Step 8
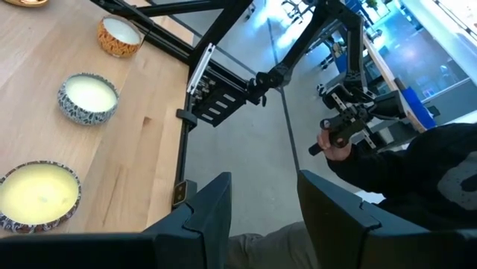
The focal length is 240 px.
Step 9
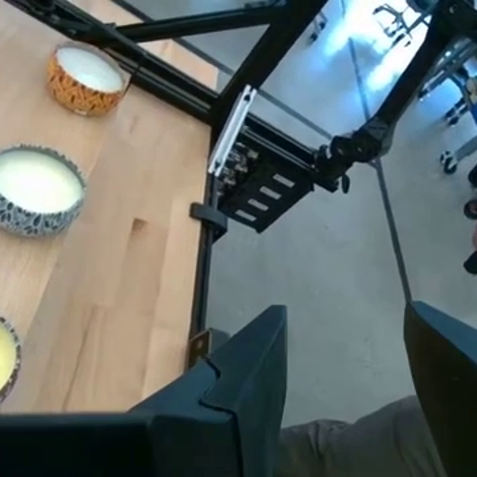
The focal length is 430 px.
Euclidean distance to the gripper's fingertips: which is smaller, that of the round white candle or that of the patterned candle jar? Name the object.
the round white candle
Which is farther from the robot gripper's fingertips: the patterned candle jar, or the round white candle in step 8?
the patterned candle jar
